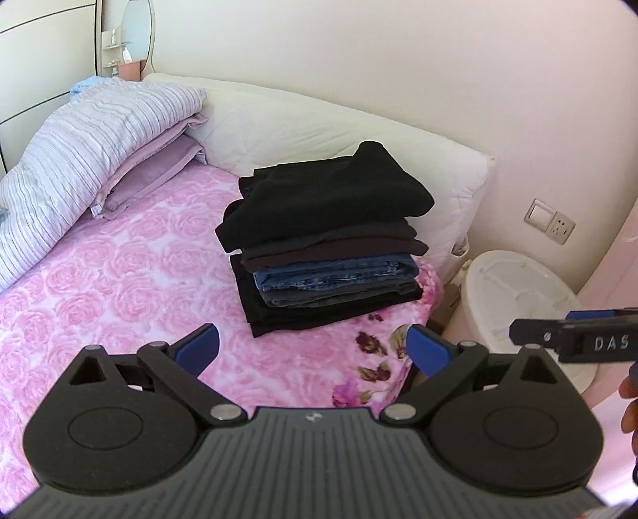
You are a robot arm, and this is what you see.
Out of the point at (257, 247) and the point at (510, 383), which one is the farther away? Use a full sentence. Measured from the camera, the farther of the point at (257, 247) and the point at (510, 383) is the point at (257, 247).
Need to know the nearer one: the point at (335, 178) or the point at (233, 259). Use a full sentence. Comparing the point at (335, 178) with the point at (233, 259), the nearer to the camera is the point at (335, 178).
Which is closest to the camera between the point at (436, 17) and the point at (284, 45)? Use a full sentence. Between the point at (436, 17) and the point at (284, 45), the one closer to the camera is the point at (436, 17).
